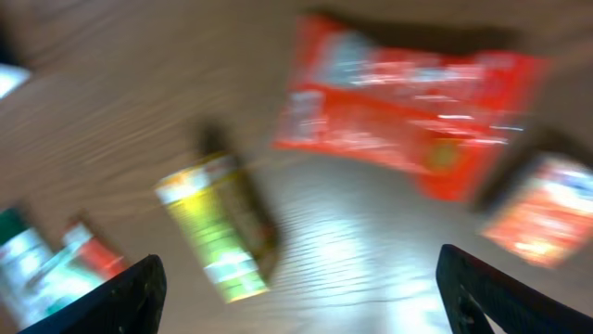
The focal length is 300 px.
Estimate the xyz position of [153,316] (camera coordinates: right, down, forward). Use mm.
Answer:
(-41, 44, 87)

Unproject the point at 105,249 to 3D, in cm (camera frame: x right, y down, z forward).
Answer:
(-25.3, 11.2, 40.0)

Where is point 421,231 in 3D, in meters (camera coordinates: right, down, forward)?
(0.115, 0.060, 0.272)

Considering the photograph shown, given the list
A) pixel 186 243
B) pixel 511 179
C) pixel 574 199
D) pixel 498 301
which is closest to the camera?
pixel 498 301

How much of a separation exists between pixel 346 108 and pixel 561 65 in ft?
0.50

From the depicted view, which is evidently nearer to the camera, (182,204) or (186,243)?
(182,204)

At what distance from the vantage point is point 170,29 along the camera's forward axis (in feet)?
0.95

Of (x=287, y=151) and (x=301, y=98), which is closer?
(x=301, y=98)

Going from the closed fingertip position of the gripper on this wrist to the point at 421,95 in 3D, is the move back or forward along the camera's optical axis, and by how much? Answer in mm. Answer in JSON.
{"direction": "forward", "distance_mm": 139}

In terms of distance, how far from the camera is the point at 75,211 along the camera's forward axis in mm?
400

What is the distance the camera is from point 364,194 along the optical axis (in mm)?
277

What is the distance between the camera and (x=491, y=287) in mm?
69

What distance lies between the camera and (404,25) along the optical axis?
232 mm

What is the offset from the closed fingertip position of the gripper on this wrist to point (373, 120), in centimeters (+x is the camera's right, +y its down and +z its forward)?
(6.6, -7.2, 15.3)

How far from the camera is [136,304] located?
0.08 meters

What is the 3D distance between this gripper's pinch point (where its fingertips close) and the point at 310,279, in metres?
0.24

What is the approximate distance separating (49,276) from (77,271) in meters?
0.09

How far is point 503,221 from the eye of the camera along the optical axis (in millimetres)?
236

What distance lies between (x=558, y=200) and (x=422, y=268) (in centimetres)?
11.9

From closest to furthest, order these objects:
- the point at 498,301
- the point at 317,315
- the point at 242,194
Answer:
the point at 498,301 → the point at 242,194 → the point at 317,315

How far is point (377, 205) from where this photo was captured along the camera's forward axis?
0.908ft

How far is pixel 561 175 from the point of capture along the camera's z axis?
21.4 cm

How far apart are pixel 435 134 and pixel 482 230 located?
95 mm

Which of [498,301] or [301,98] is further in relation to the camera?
[301,98]

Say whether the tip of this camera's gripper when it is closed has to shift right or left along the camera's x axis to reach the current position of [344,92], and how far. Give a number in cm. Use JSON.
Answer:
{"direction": "right", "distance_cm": 4.2}

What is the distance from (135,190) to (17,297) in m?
0.34

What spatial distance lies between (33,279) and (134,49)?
1.282ft
